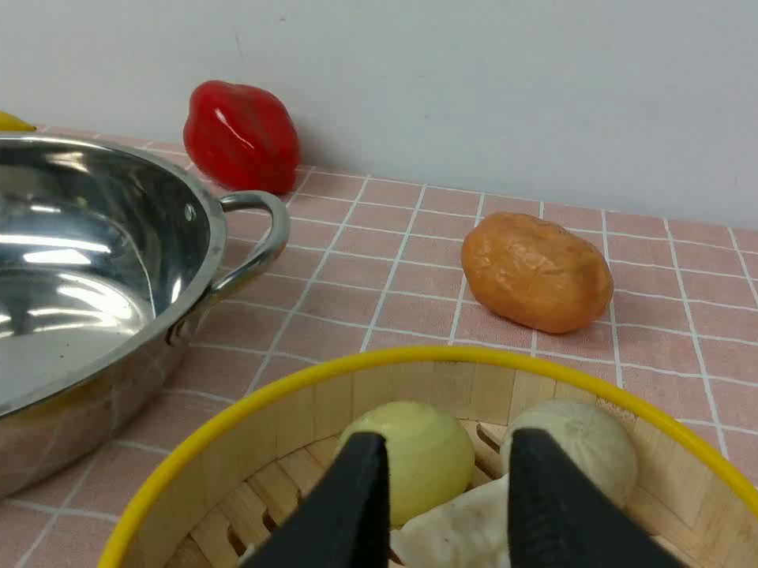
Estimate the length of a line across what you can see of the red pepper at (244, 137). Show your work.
Actual size ≈ 8.6 cm
Edge pixels: (184, 128), (299, 147)
Apparent size = √((299 − 184)² + (147 − 128)²) = 117 px
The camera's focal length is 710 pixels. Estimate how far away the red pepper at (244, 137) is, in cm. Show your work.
Distance = focal length × actual size ÷ apparent size = 710 × 8.6 ÷ 117 = 52.2 cm
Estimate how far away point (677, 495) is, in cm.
27.5
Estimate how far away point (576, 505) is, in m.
0.089
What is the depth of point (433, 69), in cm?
54.6
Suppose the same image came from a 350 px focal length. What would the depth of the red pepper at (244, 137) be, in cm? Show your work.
Distance = focal length × actual size ÷ apparent size = 350 × 8.6 ÷ 117 = 25.7 cm
